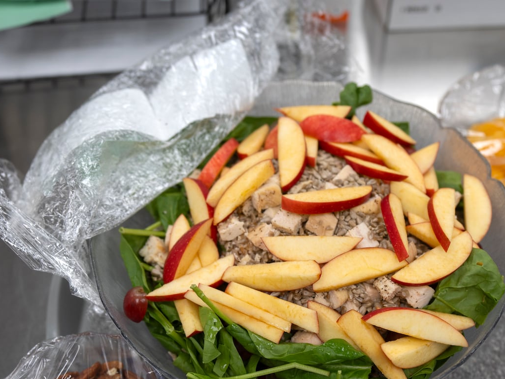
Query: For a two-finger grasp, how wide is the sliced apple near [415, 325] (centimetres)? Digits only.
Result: 1.7
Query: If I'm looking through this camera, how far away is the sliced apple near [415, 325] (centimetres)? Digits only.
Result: 34.9
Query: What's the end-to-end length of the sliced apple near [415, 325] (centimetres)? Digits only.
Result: 6.1
